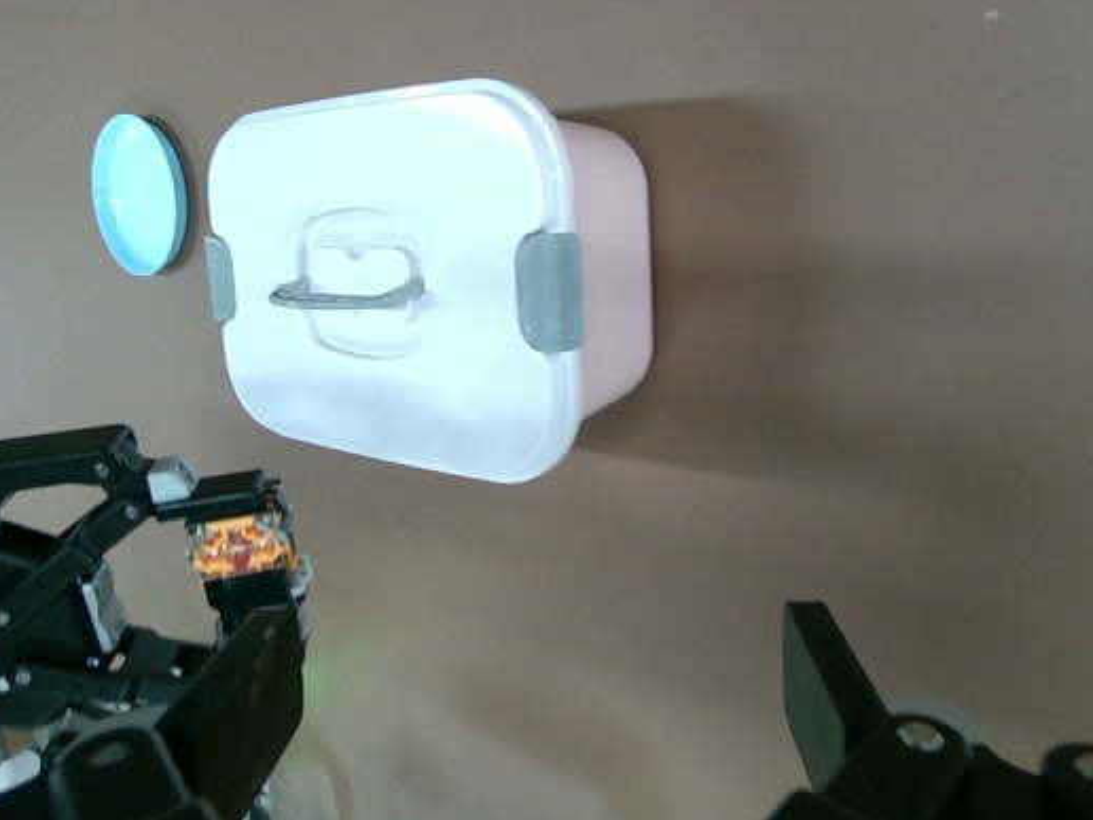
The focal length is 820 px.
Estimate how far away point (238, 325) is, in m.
0.615
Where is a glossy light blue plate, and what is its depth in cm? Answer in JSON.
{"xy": [136, 168], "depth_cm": 93.8}
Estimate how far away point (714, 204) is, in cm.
55.6
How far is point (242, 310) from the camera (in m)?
0.611
